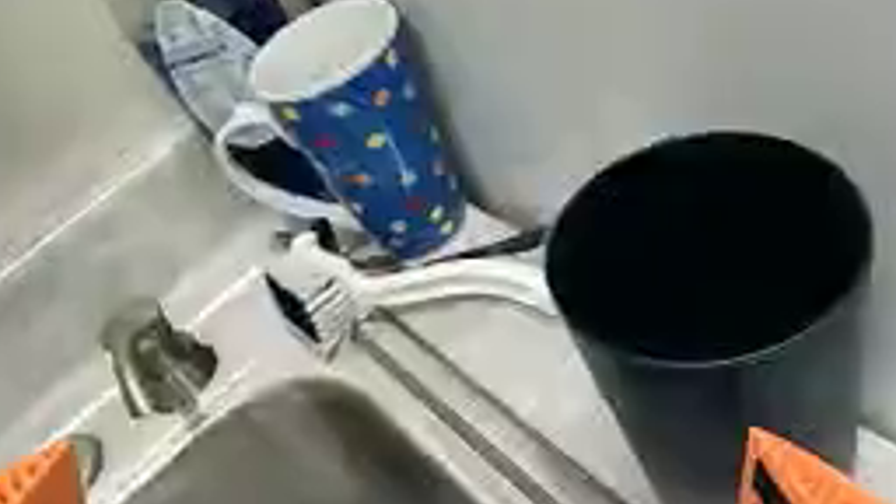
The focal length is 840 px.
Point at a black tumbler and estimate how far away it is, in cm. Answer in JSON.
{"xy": [708, 257], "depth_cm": 30.1}
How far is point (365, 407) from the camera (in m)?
0.47
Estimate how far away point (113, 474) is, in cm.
50.2
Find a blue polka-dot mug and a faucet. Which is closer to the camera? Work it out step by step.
Blue polka-dot mug: pixel (337, 82), depth ≈ 42.6 cm
Faucet: pixel (166, 362), depth ≈ 51.5 cm
Compare the depths: 42.6 < 51.5
Closer to the camera: blue polka-dot mug
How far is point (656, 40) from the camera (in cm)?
30.4
